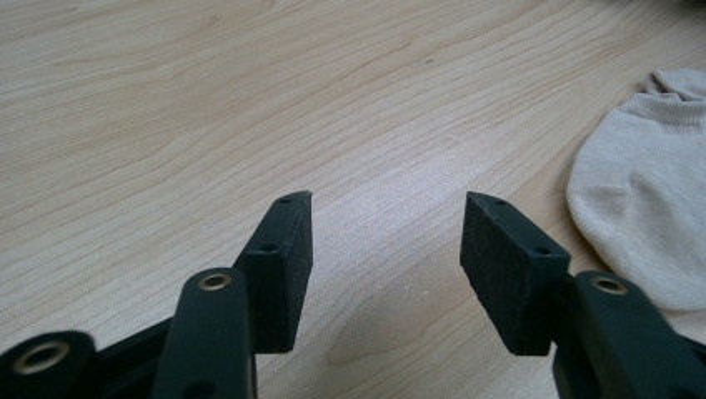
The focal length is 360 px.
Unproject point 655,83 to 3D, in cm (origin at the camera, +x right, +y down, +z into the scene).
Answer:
(17.4, -6.6, 20.5)

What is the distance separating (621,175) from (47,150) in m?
0.271

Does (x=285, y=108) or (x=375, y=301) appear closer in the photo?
(x=375, y=301)

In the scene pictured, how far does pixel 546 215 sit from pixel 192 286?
5.95 inches

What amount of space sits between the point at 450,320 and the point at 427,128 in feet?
0.323

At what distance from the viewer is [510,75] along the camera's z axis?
21.5 cm

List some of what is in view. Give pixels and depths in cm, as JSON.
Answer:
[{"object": "sock", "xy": [641, 218], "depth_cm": 15.3}]

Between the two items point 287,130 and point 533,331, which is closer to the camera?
point 533,331

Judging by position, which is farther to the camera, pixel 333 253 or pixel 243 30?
pixel 243 30

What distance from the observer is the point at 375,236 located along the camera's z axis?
153 mm

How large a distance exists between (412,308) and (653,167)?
0.450 ft

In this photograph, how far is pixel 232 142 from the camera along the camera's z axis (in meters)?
0.179

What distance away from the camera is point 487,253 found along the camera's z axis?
8.9 cm

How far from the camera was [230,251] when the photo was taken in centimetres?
14.7

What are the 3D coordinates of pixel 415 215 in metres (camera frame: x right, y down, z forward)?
(0.028, 0.007, 0.159)

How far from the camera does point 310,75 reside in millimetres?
210

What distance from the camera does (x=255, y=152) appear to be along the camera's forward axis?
6.94 inches

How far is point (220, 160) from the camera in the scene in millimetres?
173
